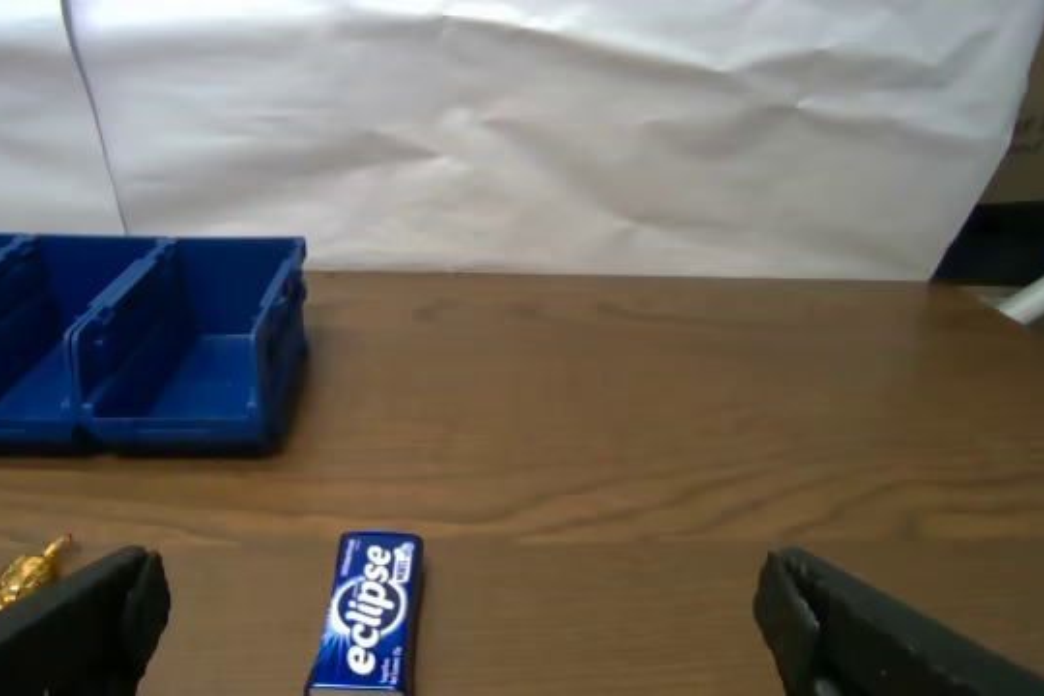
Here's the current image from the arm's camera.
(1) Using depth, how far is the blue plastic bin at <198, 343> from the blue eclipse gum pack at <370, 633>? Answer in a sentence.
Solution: Between the blue plastic bin at <198, 343> and the blue eclipse gum pack at <370, 633>, the distance is 30.8 cm.
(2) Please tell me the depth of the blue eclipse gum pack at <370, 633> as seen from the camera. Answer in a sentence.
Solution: Along the camera's viewing axis, the blue eclipse gum pack at <370, 633> is 25.3 cm out.
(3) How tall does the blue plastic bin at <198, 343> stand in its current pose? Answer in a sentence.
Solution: The blue plastic bin at <198, 343> rises 8.2 cm from the tabletop.
